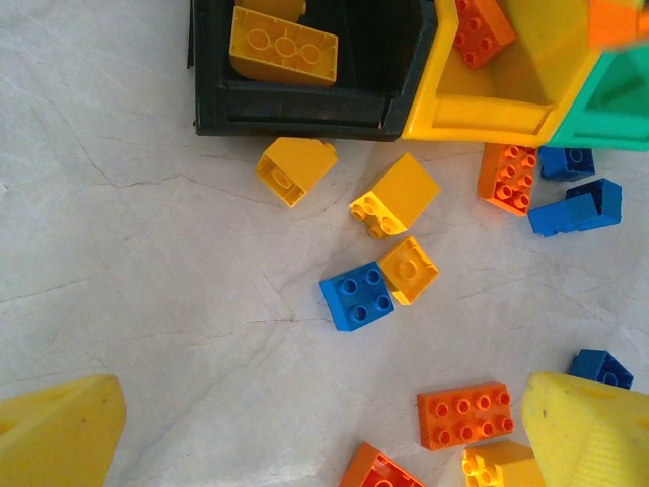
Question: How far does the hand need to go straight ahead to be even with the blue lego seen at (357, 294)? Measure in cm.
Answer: 12.2 cm.

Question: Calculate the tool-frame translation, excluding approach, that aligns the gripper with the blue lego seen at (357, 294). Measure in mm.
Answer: Right by 21 mm; down by 52 mm.

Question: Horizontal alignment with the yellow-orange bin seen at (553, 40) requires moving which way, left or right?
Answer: Right.

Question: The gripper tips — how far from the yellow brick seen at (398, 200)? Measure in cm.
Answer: 15.8 cm.

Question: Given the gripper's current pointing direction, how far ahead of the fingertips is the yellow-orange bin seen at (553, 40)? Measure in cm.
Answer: 22.7 cm.

